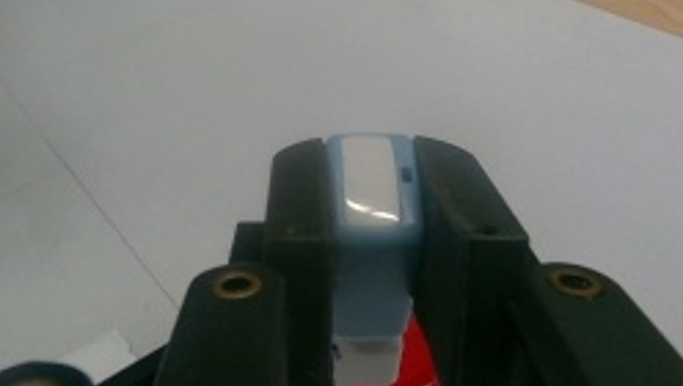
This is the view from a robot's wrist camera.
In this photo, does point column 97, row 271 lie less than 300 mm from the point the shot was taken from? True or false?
true
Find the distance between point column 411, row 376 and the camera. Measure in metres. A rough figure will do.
Estimated at 0.18 m.
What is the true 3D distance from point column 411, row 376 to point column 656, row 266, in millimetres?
Roughly 107 mm in a straight line.
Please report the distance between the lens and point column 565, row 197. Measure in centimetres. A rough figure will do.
It's 25 cm away.
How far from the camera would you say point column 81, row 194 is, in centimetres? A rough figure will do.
Roughly 26 cm.
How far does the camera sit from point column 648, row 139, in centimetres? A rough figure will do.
Around 27 cm.
